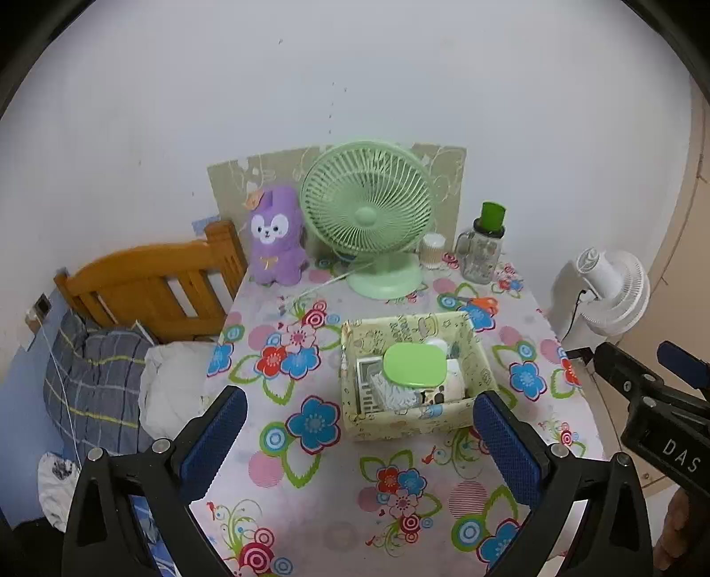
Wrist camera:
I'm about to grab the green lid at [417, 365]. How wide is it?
Approximately 9.3 centimeters

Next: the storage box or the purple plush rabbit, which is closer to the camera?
The storage box

